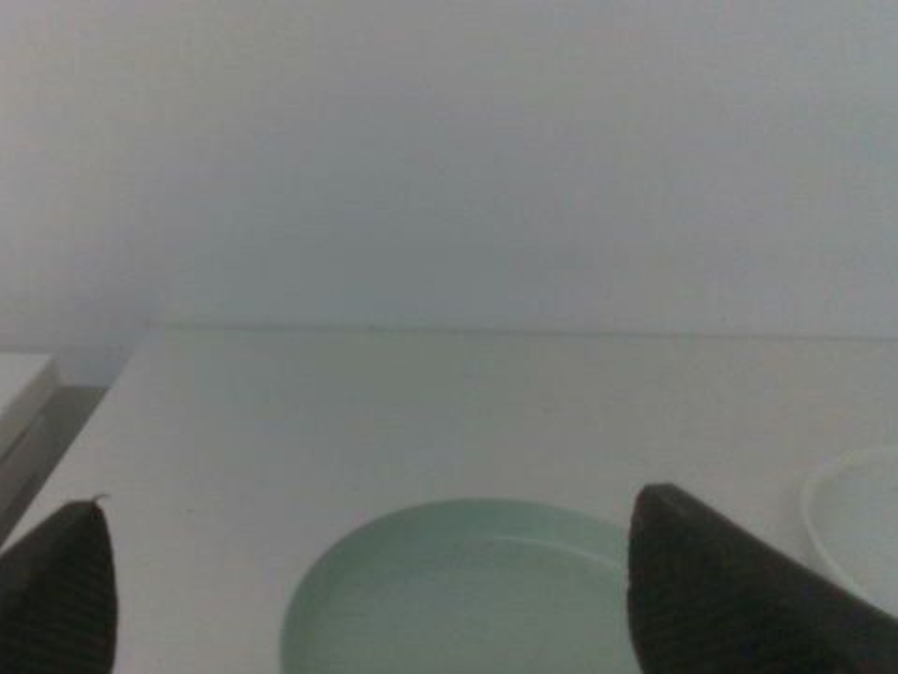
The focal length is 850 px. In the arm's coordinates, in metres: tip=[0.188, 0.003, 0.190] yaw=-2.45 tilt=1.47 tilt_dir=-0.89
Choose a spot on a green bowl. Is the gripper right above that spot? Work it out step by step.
Green bowl: pixel (466, 590)
Where the gripper would land: below the picture
Gap right in the picture ≈ 0.058 m
Gap up in the picture ≈ 0.200 m
Picture right, in the arm's axes = (cos(yaw), sin(yaw)) = (cos(-2.45), sin(-2.45)) = (-0.770, -0.638)
Picture up, in the arm's axes = (-sin(yaw), cos(yaw)) = (0.638, -0.770)
Move = gap right · picture right + gap up · picture up = 0.058 · (-0.770, -0.638) + 0.200 · (0.638, -0.770) = (0.083, -0.191) m
Goal = tip + move = (0.188, 0.003) + (0.083, -0.191) = (0.271, -0.188) m
Length of the move = √(0.083² + (-0.191)²) = 0.208 m
Lined up (within 0.02 m)? 0.208 ≥ 0.02, so no
